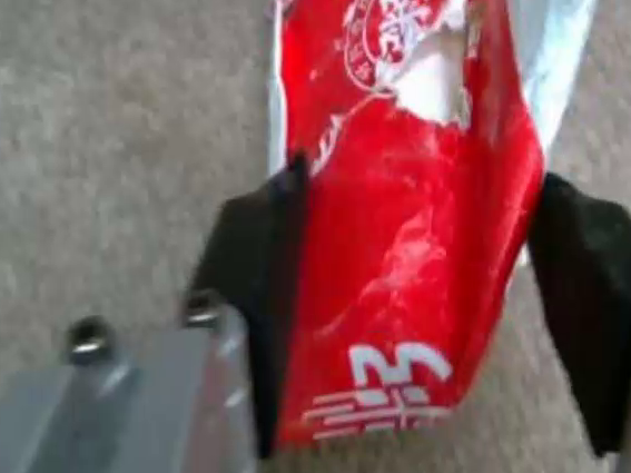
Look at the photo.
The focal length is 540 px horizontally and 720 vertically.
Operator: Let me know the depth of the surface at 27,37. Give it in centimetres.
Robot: ~14.0 centimetres
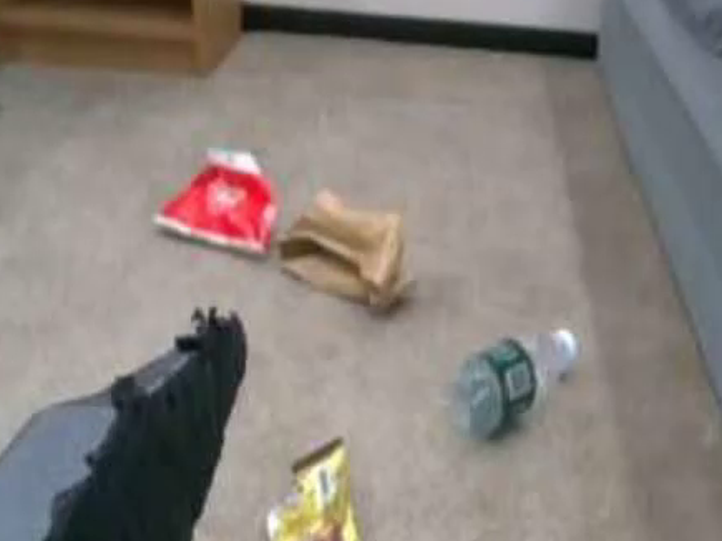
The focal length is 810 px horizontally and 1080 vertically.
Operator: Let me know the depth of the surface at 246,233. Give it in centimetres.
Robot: ~107.9 centimetres
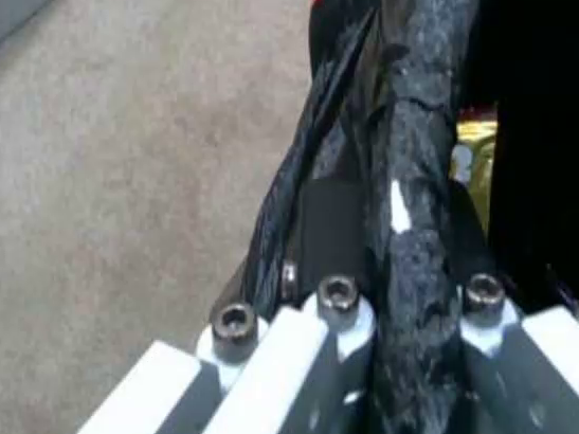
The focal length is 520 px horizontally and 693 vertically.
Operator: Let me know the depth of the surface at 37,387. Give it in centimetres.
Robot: ~43.4 centimetres
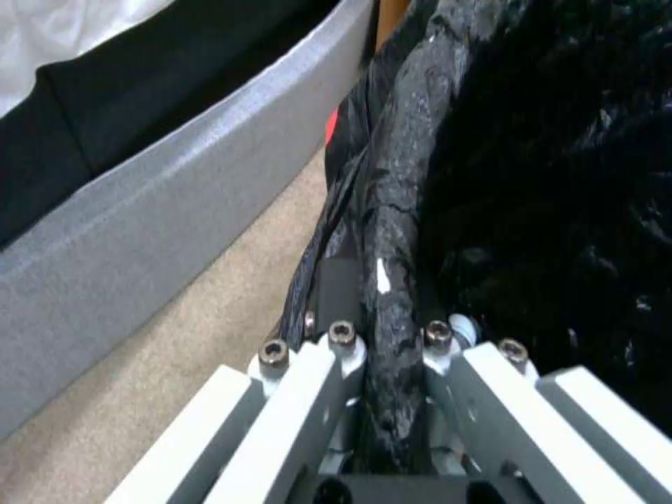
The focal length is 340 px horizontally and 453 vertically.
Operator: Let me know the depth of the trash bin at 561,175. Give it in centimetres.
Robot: ~18.4 centimetres
